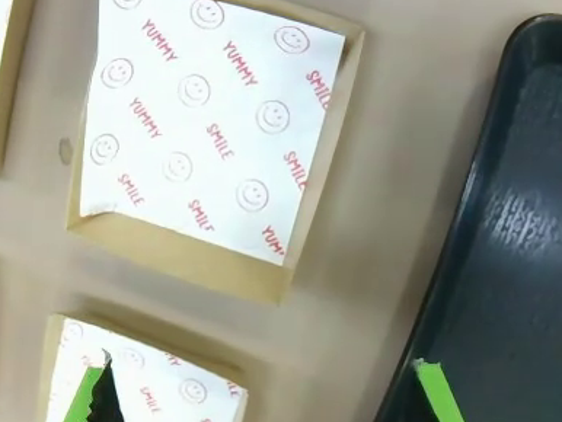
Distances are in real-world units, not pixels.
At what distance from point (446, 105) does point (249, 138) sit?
10.3 centimetres

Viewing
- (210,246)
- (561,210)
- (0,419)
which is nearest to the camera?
(561,210)

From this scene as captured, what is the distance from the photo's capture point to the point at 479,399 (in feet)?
0.903

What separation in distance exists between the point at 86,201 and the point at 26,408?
18.4cm

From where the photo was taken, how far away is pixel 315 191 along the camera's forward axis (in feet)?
0.883

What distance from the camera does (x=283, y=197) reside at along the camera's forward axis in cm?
27.9

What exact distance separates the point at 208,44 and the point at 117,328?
0.180m

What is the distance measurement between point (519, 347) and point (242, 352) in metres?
0.159

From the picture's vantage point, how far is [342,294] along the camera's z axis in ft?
0.920

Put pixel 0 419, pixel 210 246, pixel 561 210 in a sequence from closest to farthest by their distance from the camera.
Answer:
pixel 561 210 → pixel 210 246 → pixel 0 419

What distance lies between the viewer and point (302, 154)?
0.896ft

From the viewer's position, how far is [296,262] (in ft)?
0.875

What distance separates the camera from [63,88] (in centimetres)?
29.3

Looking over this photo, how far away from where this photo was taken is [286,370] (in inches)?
11.68

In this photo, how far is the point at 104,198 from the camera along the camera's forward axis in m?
0.293

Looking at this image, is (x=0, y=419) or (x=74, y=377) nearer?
(x=74, y=377)

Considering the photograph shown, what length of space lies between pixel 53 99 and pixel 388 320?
9.23 inches

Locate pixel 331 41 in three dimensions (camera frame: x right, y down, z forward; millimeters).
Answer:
(25, -85, 254)

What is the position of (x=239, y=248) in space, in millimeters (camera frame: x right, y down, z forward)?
(-23, 20, 289)

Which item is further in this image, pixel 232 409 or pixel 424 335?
pixel 232 409

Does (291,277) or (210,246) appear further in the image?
(210,246)

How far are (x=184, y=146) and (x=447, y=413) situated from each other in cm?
21.5

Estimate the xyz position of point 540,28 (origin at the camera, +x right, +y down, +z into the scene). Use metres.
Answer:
(0.123, -0.087, 0.219)
